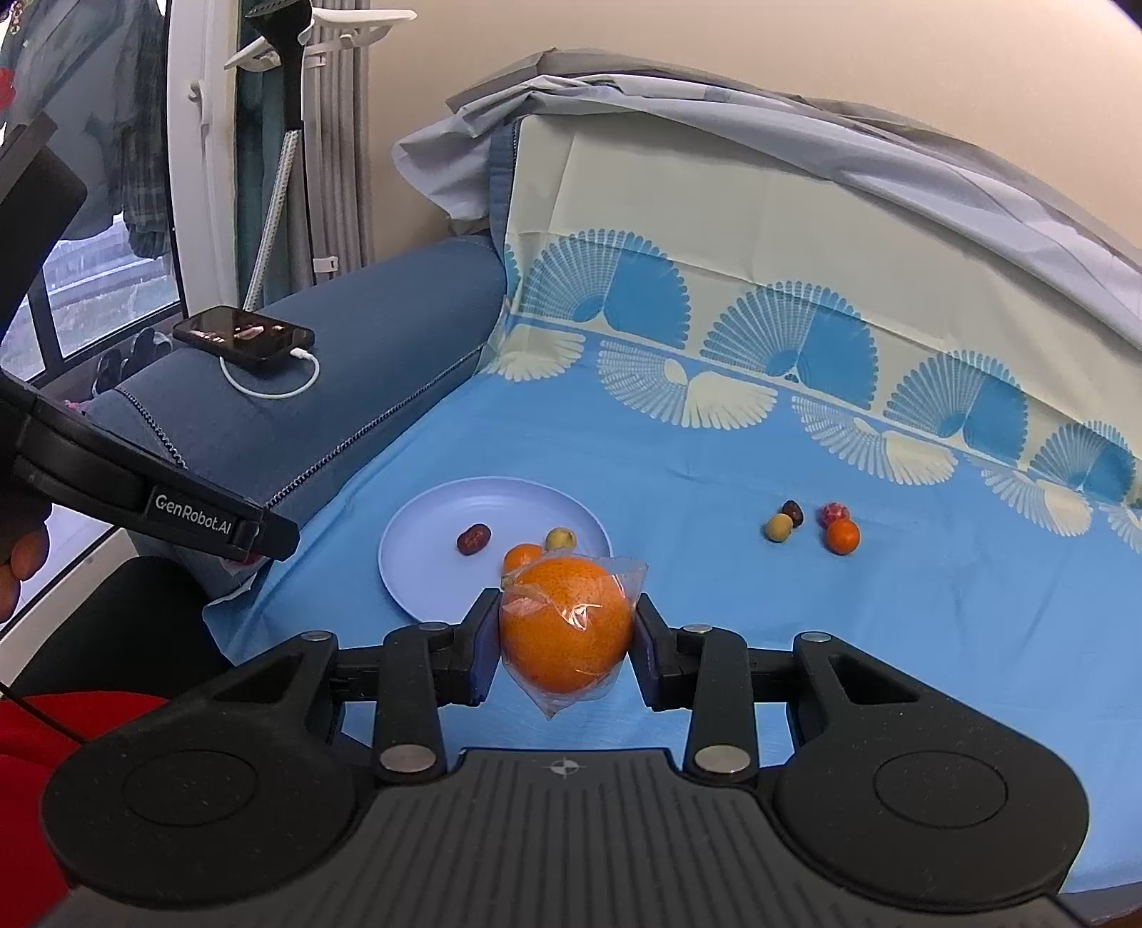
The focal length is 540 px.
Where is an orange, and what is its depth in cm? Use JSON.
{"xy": [564, 629], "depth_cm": 11.9}
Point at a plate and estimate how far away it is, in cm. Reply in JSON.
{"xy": [426, 575], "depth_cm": 44.5}
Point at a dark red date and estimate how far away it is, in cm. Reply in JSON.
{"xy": [473, 540], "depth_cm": 46.6}
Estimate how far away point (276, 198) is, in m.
0.73
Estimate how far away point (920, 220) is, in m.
0.59
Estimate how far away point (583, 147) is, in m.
0.72
